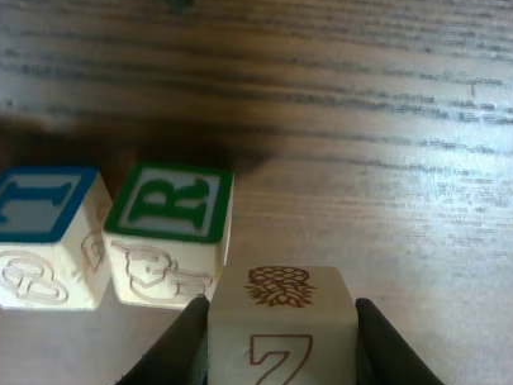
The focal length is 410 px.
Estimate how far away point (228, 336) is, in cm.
7.8
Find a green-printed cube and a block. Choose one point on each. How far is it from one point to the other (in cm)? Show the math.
Green-printed cube: pixel (166, 228), depth ≈ 10.2 cm
Block: pixel (281, 315), depth ≈ 7.8 cm
Offset in the image plane ≈ 3.1 cm
Depth offset = 10.2 - 7.8 = 2.4 cm
Total distance = √(offset in the image plane² + depth offset²) = √(3.1² + 2.4²) = 3.9 cm
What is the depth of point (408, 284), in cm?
16.0
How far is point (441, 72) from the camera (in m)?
0.10
